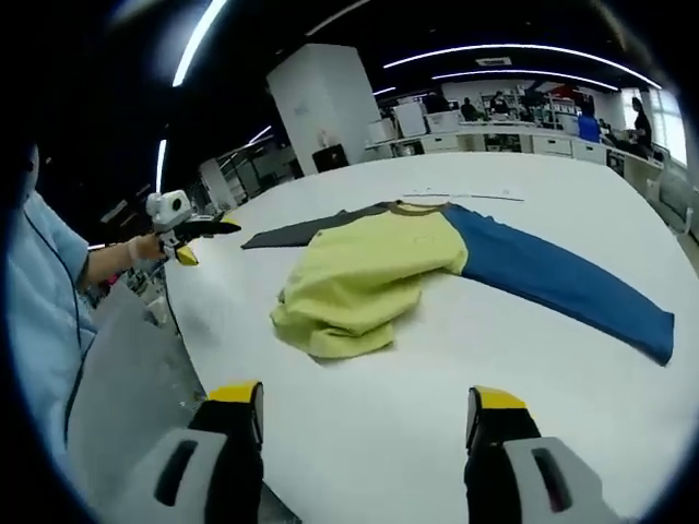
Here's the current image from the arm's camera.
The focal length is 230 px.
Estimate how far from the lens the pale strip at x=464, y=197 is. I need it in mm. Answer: Close to 446 millimetres.
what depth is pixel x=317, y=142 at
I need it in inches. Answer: Depth: 100.6 inches.
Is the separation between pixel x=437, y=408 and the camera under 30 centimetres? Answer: Yes.
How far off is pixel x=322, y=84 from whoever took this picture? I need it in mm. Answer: Estimated at 1983 millimetres.
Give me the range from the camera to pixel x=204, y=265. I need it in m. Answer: Its depth is about 0.642 metres.
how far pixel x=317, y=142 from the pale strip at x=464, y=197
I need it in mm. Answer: approx 2758 millimetres
